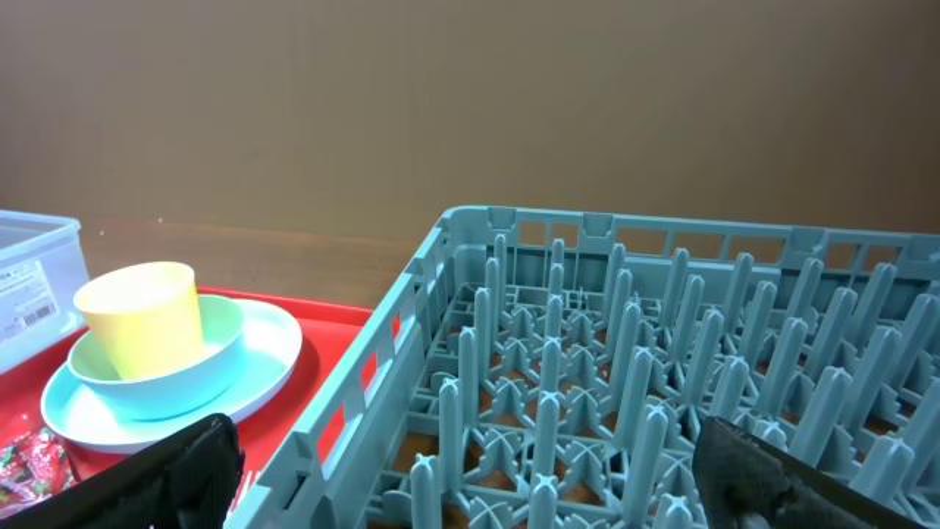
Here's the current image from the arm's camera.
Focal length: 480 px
**Relative to the point where the closed fingertips meet, find the position of the yellow cup along the camera axes x right, y down, z forward. Give the answer in centimetres.**
(-22.7, -0.8, 23.3)

